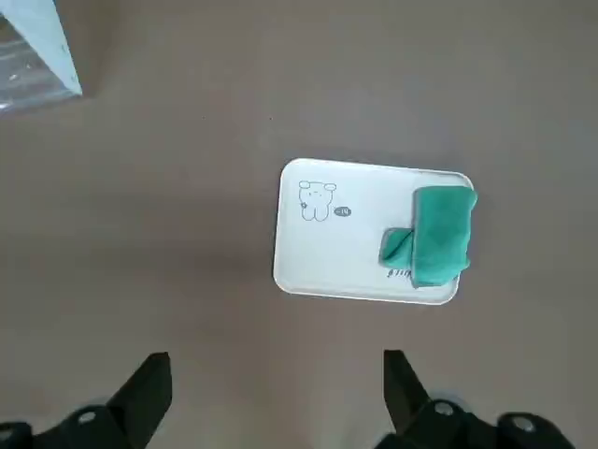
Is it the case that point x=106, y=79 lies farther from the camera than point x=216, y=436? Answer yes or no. No
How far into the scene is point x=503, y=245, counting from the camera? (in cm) About 59.7 centimetres from the camera.
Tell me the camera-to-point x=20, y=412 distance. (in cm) Maybe 65.3 centimetres.
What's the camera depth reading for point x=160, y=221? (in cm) It's 59.1 centimetres away.
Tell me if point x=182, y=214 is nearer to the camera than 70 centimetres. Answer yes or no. Yes
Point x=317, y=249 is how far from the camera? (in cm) About 59.7 centimetres.
